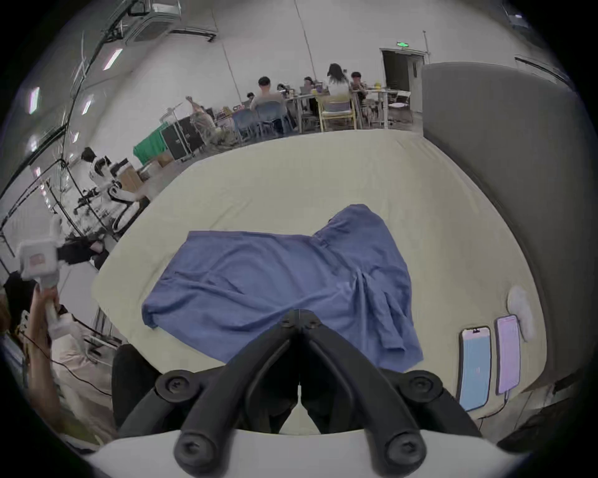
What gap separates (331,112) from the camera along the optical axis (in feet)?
7.285

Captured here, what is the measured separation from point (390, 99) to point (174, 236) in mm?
4871

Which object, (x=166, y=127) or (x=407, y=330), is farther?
(x=166, y=127)

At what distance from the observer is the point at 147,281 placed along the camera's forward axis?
458mm

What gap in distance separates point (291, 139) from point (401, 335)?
129.5cm

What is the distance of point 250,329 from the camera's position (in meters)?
0.301

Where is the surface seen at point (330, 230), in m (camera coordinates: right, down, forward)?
(0.077, -0.023, 0.427)

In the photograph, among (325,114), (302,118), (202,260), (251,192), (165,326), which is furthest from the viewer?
(302,118)

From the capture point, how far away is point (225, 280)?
39.3 cm

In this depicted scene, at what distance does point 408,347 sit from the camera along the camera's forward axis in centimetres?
22.4

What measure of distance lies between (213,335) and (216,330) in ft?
0.044

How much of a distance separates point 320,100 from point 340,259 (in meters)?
2.700

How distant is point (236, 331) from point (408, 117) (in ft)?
16.756

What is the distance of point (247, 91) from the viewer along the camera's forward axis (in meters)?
4.364

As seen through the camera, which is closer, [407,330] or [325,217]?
[407,330]

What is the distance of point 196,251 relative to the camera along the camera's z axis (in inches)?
19.66

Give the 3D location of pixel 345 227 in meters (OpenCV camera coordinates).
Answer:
(0.113, -0.029, 0.423)

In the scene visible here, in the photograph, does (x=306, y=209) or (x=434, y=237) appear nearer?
(x=434, y=237)

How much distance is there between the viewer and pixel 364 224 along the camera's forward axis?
0.419 metres

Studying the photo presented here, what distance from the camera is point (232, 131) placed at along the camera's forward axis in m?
3.369

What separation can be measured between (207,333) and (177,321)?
0.354 feet

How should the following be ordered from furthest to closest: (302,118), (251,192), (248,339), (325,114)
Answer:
(302,118), (325,114), (251,192), (248,339)

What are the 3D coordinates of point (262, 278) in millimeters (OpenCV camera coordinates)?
(-79, 87, 380)
